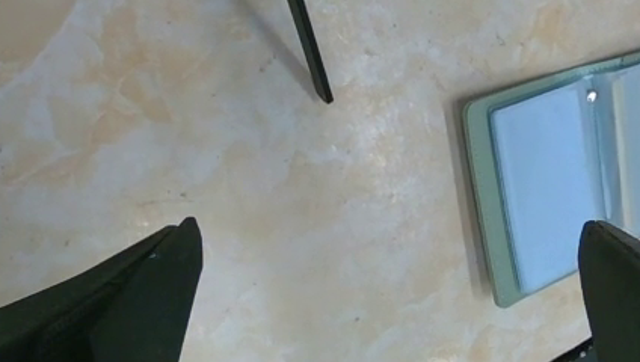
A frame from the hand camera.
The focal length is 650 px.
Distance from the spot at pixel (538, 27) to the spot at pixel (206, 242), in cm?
Approx. 18.5 centimeters

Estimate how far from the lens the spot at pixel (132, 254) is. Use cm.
Approx. 12.5 centimeters

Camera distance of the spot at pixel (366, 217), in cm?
Approx. 29.4 centimeters

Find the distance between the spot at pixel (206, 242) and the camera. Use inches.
Approx. 10.7 inches

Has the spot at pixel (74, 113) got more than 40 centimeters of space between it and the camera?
No

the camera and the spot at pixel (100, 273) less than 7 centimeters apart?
No

